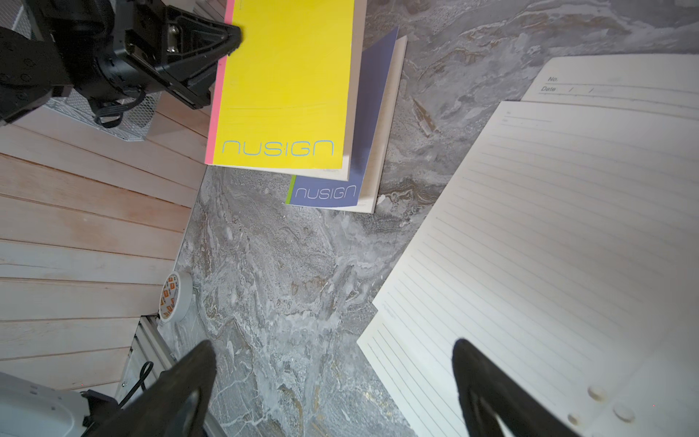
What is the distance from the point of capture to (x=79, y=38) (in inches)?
9.12

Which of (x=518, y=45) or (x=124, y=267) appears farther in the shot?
(x=124, y=267)

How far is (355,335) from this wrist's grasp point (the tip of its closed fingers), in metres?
0.178

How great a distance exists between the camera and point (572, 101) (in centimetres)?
19.3

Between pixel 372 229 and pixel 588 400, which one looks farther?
pixel 372 229

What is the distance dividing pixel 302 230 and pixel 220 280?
0.210m

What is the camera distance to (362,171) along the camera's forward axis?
290 mm

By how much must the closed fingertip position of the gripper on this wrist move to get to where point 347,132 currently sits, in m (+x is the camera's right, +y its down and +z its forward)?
(0.009, -0.117, 0.114)

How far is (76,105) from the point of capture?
0.427 meters

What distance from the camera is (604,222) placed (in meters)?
0.165

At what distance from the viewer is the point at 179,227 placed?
24.20 inches

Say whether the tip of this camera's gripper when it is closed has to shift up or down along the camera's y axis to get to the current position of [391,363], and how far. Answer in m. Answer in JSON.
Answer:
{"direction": "down", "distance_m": 0.079}

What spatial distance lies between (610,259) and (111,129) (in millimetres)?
719

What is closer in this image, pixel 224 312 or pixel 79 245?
pixel 224 312

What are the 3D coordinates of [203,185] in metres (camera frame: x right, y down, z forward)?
(-0.321, -0.069, 0.589)

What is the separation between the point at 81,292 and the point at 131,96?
0.478 meters

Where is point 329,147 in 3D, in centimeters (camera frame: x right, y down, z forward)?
(-0.6, -5.5, 20.8)

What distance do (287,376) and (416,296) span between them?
0.191m

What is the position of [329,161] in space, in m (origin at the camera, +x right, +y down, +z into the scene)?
(-0.006, -0.043, 0.207)

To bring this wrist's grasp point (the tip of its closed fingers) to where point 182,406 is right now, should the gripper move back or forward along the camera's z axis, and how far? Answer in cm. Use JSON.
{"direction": "back", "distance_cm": 1.9}

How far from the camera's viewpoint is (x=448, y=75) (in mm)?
267

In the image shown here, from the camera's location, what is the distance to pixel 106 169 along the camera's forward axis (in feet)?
1.651

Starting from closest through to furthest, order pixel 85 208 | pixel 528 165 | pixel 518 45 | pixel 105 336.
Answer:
pixel 528 165 → pixel 518 45 → pixel 85 208 → pixel 105 336

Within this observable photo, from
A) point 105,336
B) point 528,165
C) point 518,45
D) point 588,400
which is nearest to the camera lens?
point 588,400

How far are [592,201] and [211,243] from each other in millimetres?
545

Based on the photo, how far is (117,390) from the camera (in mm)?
581

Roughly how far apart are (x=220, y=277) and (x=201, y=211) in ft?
0.612
